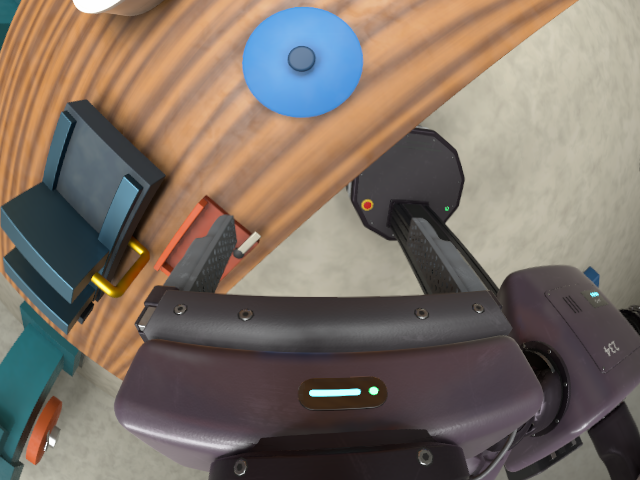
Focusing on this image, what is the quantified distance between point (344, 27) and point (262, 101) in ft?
0.503

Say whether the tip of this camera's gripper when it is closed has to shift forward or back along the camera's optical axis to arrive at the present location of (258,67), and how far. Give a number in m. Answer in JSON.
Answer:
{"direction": "forward", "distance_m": 0.132}

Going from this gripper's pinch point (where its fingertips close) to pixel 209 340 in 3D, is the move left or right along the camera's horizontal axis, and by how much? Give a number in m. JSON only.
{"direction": "left", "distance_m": 0.031}

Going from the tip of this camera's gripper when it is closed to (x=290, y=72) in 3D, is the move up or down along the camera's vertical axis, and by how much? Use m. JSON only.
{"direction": "up", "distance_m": 0.216}

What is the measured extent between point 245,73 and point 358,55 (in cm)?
15.4

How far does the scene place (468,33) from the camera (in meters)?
0.268

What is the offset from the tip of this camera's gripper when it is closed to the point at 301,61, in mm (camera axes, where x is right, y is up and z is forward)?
(-25, 219, 117)

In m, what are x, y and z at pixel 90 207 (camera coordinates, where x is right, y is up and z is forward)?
(-0.384, 0.054, 0.322)

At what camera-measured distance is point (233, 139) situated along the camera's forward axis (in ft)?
1.166

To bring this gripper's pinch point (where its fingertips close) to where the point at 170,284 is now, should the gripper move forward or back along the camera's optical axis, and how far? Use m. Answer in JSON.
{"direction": "back", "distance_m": 0.067}

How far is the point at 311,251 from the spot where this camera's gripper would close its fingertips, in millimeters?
1328

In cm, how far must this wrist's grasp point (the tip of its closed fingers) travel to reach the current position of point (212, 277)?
7.4

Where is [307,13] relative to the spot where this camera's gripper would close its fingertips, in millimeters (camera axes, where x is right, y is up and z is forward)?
(-19, 292, 95)

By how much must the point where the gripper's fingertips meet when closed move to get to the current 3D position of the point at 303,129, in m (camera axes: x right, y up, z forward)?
(-0.026, 0.151, 0.189)

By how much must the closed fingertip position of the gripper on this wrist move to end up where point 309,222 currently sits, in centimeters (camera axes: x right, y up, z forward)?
(-5.8, 8.6, 123.3)

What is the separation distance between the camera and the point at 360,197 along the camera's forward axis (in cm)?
105.4

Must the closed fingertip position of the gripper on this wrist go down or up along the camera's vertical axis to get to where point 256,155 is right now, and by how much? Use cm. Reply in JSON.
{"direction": "up", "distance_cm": 11.9}

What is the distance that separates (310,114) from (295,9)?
15.6 cm

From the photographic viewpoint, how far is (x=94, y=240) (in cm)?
33.1

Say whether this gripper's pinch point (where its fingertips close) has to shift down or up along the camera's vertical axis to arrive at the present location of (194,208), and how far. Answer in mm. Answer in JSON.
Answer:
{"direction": "up", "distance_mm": 42}
